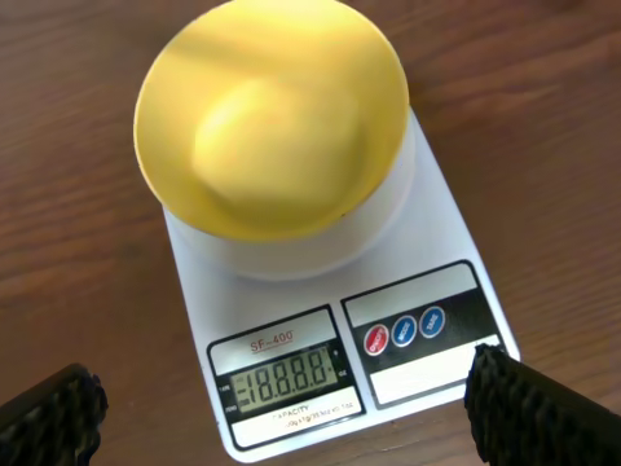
Operator: Determine whether pixel x=564, y=395 is positioned farther from the camera than the scale near x=446, y=240. Write 1 for yes and 0 for no.
Robot: 0
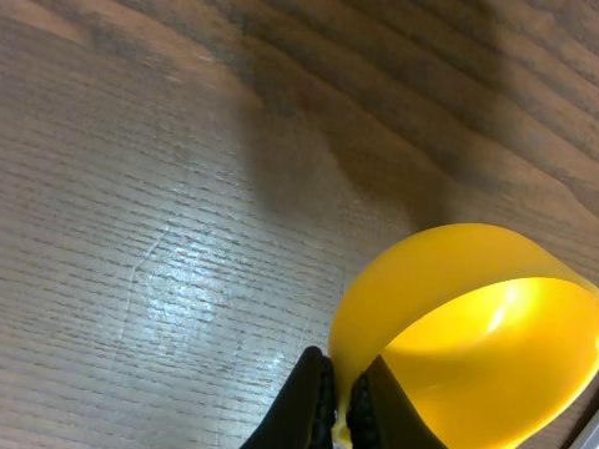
Operator: Determine whether pixel x=272, y=280 is positioned farther from the camera than pixel x=423, y=24. Write 1 for yes and 0 for no.
Robot: 1
